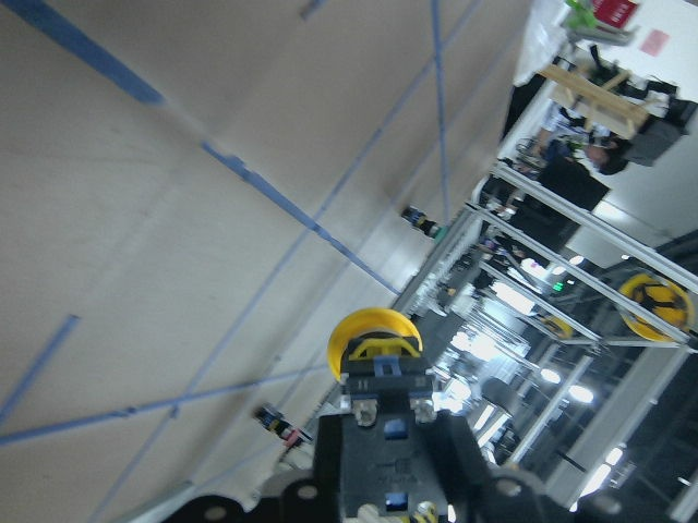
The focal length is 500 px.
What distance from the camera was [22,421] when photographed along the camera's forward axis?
0.43 m

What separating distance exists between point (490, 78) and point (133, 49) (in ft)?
2.54

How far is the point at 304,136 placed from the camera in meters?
0.55

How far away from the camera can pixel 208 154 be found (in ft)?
1.40

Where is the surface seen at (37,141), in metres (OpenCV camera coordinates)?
(-0.169, -0.064, 0.269)

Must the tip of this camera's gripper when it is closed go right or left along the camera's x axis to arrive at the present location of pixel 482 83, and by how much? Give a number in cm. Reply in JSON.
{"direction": "right", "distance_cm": 22.2}

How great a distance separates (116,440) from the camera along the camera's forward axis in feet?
2.01

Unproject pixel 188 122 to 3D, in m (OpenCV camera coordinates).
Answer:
(-0.123, -0.103, 0.375)

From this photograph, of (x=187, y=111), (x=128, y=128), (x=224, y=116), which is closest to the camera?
(x=128, y=128)

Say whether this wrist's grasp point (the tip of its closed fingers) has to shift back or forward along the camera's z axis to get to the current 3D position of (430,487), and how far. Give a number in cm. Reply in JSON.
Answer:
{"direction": "back", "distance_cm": 2.5}

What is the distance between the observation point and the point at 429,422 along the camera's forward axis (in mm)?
143

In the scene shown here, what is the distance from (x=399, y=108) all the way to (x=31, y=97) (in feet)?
1.71

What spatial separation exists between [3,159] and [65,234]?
86 millimetres

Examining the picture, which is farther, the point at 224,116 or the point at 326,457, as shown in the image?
the point at 224,116

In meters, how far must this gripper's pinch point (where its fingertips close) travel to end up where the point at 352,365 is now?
0.03

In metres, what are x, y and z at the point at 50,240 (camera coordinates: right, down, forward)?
(-0.197, -0.013, 0.327)

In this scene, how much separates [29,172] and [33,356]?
0.602 ft

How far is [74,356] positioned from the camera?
44.4 centimetres

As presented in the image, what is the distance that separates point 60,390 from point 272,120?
31.4cm

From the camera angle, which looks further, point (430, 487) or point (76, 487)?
point (76, 487)

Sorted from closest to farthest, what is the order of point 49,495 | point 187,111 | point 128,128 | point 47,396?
point 128,128 → point 187,111 → point 47,396 → point 49,495

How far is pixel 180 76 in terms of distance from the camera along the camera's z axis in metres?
0.34

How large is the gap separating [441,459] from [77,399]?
46.5 centimetres

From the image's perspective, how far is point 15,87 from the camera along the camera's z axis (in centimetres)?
23.9

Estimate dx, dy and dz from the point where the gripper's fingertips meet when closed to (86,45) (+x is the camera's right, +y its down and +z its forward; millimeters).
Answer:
(-149, -169, 98)

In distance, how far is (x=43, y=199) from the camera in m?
0.30

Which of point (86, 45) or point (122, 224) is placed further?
point (122, 224)
